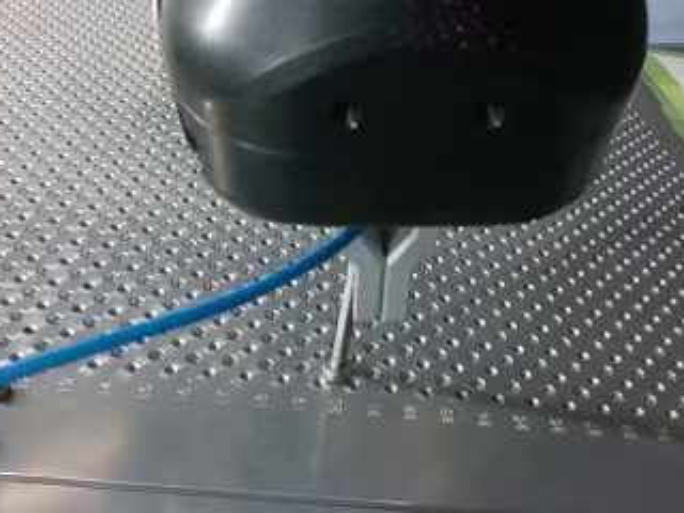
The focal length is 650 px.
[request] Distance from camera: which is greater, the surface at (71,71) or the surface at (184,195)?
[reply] the surface at (71,71)
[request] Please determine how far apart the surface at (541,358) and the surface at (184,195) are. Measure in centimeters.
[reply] 27.0 cm
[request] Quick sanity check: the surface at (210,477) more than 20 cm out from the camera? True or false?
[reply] true
